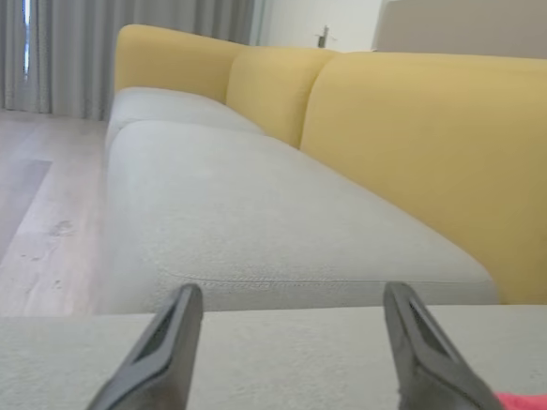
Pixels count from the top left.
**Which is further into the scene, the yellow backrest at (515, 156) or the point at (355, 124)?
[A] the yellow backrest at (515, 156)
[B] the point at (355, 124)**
[B] the point at (355, 124)

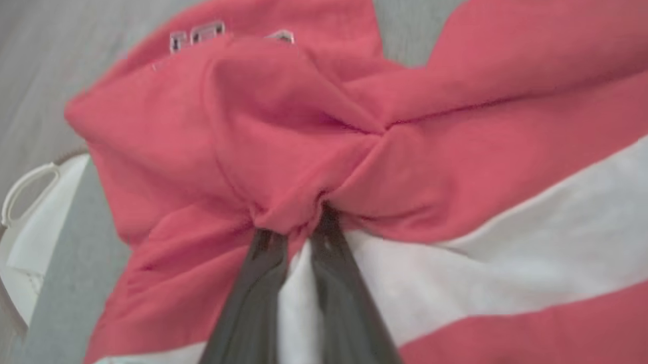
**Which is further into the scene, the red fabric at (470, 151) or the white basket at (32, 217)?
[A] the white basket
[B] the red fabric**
[A] the white basket

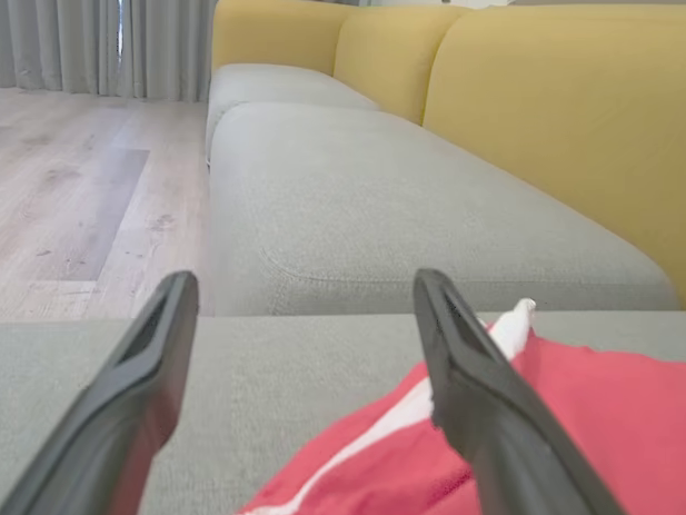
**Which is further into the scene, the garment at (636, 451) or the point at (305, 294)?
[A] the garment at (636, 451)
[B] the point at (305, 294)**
[B] the point at (305, 294)

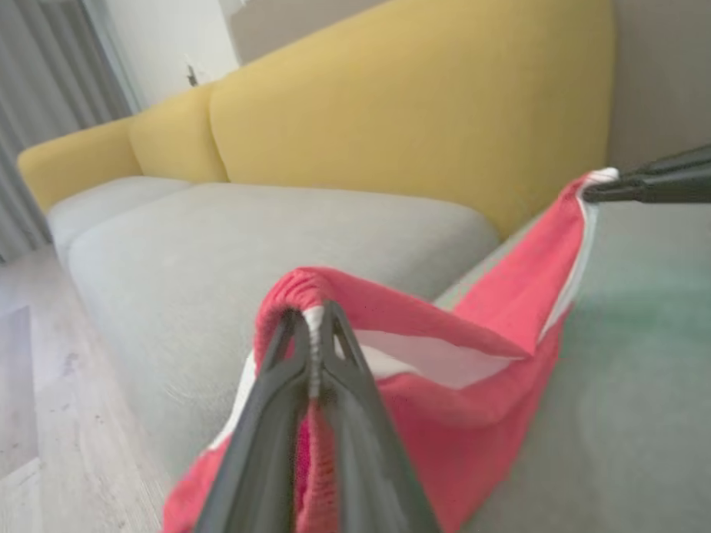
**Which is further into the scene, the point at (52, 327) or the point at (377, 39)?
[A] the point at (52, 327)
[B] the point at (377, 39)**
[A] the point at (52, 327)

